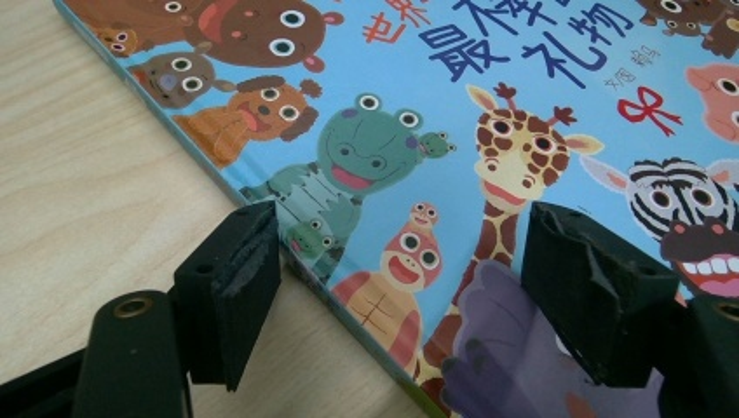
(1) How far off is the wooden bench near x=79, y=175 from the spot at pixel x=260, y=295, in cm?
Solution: 8.0
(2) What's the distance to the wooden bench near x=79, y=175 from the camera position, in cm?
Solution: 11.3
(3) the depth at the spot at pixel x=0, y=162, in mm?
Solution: 112
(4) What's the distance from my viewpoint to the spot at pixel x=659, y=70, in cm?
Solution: 15.5
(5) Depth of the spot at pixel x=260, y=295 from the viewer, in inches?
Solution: 3.0
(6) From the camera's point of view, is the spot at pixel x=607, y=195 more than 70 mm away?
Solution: yes
